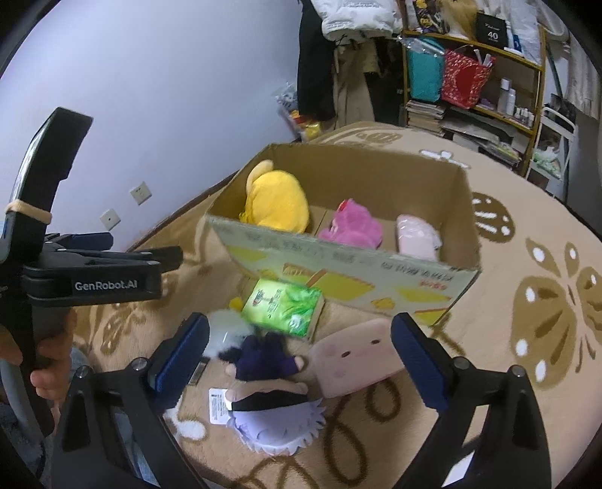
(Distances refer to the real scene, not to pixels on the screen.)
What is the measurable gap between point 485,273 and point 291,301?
0.25 metres

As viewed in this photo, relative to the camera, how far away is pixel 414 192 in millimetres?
253

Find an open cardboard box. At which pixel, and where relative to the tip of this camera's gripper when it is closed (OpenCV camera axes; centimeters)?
(361, 278), offset (5.0, -1.2, 5.8)

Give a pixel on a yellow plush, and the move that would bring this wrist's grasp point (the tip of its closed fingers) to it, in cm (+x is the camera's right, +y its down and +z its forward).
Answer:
(275, 201), offset (-3.0, -9.1, 13.2)

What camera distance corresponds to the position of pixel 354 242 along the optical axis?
245 mm

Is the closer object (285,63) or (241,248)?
(241,248)

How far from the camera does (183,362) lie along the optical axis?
7.5 centimetres

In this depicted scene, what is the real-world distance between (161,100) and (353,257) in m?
1.10

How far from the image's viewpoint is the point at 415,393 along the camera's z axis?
17.1cm

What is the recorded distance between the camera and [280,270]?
0.763ft

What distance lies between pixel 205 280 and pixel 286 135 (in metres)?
1.23

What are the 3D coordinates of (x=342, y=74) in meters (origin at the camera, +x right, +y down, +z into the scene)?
(0.201, -0.841, 0.867)

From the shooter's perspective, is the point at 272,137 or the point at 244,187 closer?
the point at 244,187

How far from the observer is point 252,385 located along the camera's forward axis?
6.79 inches

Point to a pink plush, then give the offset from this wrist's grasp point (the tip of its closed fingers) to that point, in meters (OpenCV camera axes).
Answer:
(354, 226), offset (0.060, -0.063, 0.131)

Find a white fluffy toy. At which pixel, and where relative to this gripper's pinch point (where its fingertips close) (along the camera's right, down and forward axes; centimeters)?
(228,331), offset (-6.9, 4.0, 7.1)

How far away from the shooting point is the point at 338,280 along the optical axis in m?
0.20

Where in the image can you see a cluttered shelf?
(482, 75)

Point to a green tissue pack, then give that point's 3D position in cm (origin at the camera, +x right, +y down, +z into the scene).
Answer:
(286, 307), at (-1.4, 5.6, 22.3)

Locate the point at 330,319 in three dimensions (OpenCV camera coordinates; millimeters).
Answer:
(32, 75, 239)

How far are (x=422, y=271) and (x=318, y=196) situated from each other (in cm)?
20.8

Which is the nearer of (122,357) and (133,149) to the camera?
(122,357)

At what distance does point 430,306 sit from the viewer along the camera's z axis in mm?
181
